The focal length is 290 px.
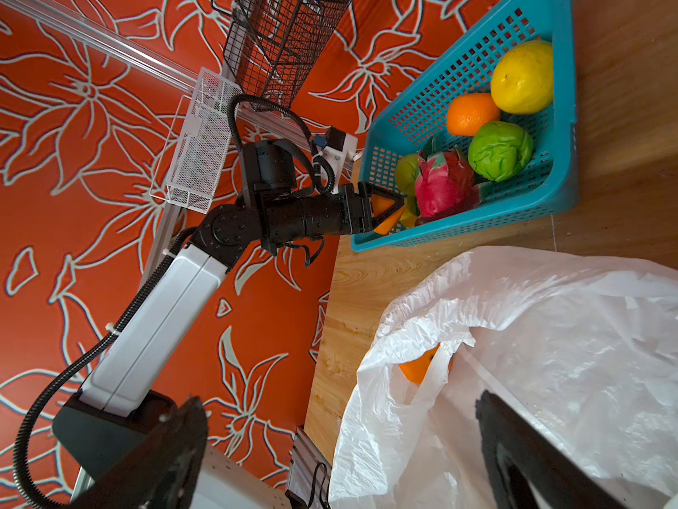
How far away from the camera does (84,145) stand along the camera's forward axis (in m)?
0.608

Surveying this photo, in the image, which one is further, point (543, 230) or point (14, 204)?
point (14, 204)

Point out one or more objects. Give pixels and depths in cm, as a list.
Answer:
- bag (563, 353): 28.5 cm

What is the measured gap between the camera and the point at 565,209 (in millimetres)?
308

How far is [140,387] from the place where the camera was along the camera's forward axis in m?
0.315

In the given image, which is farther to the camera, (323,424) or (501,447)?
(323,424)

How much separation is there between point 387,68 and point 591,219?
451 mm

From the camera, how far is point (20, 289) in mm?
546

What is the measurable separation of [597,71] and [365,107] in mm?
455

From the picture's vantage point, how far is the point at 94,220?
0.605 meters

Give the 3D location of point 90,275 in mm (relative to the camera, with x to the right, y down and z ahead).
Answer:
(-511, 41, 595)

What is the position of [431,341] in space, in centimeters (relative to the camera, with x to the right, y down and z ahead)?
(7.4, 6.5, 22.9)

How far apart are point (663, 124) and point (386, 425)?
375mm

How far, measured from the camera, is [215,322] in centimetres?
69.8

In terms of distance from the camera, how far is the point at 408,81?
58.3 centimetres

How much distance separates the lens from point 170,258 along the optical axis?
333mm

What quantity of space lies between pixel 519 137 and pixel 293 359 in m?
0.687

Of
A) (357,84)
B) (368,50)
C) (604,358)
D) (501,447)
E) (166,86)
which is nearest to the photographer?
(501,447)
